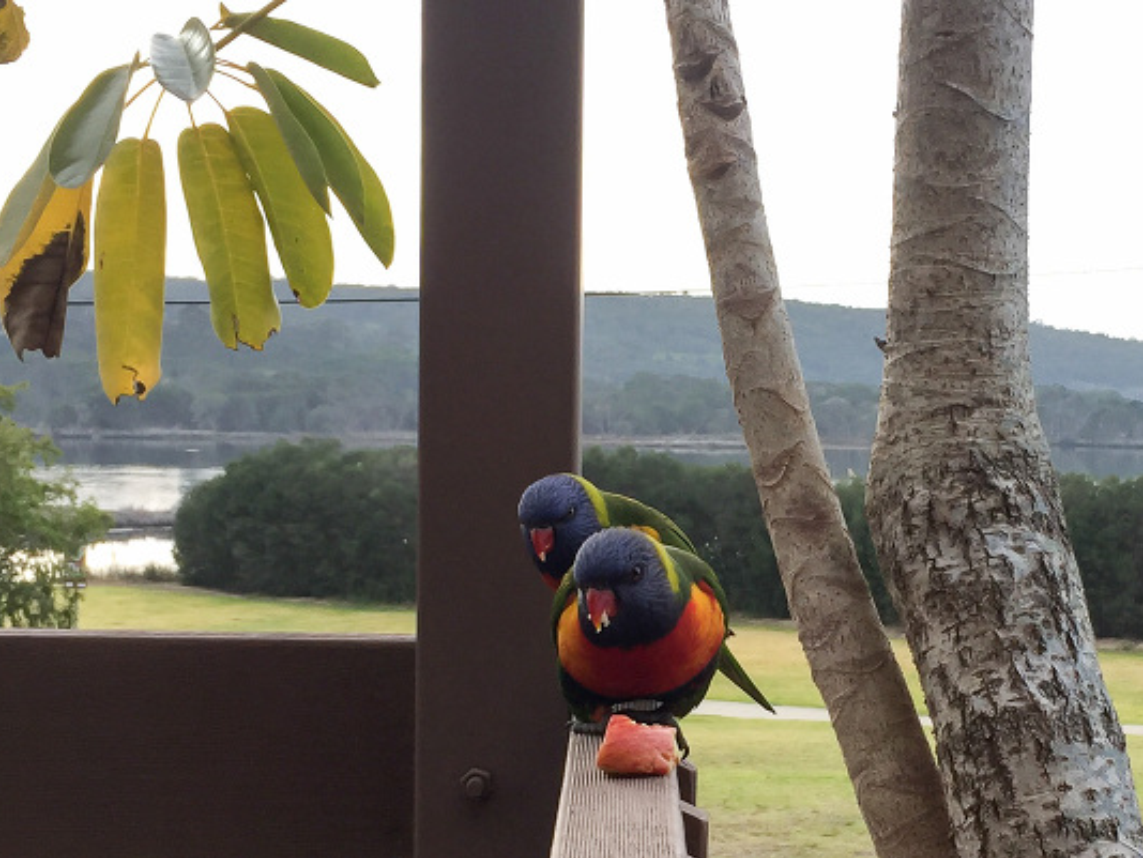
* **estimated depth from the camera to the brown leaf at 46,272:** 1.1 m
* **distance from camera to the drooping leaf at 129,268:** 1.1 m
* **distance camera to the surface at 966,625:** 1.3 m
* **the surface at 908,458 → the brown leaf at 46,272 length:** 0.7 m
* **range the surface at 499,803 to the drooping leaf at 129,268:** 0.5 m
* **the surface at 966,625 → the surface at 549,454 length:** 0.4 m
